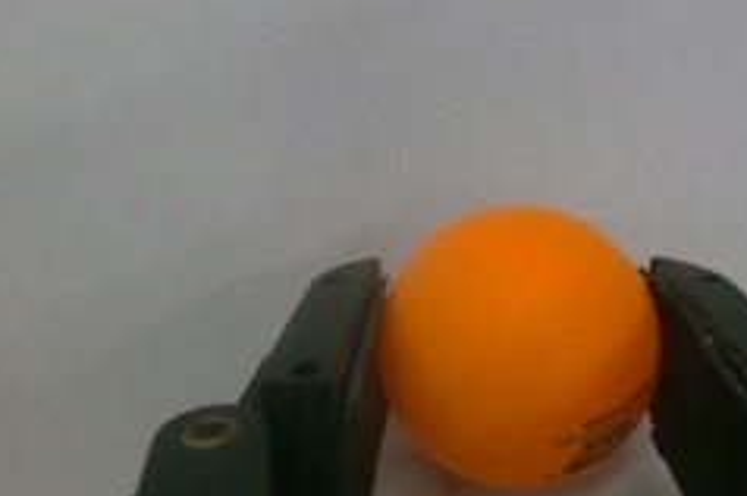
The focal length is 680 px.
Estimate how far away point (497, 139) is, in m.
0.137
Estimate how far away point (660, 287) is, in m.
0.089
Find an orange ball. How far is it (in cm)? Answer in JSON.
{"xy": [519, 337], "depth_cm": 7.3}
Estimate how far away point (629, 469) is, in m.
0.114
